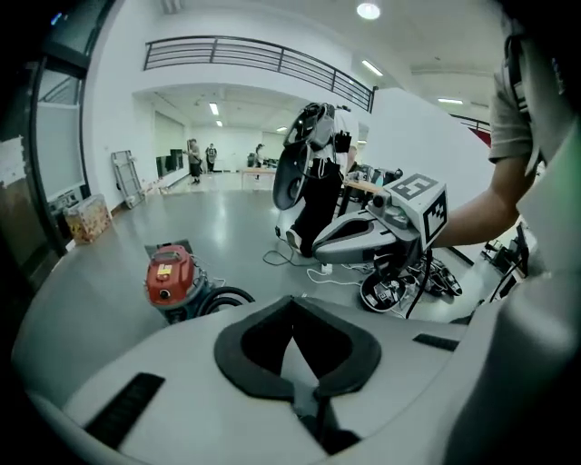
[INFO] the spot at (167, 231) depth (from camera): 141.3 cm
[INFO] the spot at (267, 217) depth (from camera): 205.7 cm
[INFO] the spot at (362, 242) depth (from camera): 16.0 cm
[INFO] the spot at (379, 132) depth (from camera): 316.4 cm
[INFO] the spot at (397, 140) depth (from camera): 275.6 cm
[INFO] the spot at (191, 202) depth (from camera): 227.4 cm
